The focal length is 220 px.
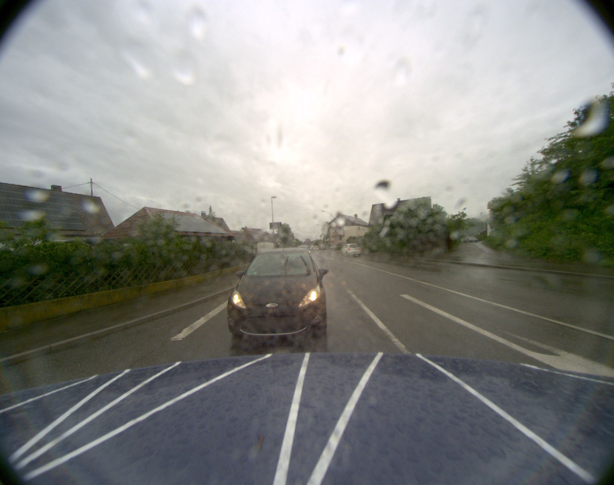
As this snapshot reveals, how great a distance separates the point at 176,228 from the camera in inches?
455

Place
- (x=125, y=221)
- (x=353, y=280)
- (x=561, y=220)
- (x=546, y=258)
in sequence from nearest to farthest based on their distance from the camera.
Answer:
1. (x=353, y=280)
2. (x=546, y=258)
3. (x=561, y=220)
4. (x=125, y=221)

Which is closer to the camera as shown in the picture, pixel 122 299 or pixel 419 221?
pixel 122 299

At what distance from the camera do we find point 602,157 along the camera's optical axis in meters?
9.99

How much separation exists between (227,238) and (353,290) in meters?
15.4

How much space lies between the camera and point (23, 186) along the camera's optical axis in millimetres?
20590

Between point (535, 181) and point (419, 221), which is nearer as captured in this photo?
point (535, 181)

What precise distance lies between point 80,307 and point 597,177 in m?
20.8

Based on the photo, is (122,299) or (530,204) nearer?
(122,299)

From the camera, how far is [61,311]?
200 inches

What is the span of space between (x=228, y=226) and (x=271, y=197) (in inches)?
1205

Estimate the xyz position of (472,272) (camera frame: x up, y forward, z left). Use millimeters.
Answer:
(-1351, 10556, -8028)

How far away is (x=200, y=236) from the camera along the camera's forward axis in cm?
1717

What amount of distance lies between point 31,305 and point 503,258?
2125 centimetres

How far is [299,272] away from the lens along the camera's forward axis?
5161 mm

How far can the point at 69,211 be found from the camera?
72.2 feet

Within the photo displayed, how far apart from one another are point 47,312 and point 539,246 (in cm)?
2052

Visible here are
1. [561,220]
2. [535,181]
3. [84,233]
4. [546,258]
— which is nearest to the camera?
[546,258]

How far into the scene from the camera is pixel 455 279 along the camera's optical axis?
888 cm

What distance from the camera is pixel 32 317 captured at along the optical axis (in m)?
4.66

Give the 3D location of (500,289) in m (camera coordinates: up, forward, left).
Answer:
(-1.44, 6.90, -6.16)

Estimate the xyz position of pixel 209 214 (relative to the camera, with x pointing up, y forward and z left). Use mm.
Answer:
(6201, 44402, 20331)

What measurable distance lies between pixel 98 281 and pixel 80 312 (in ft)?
2.65
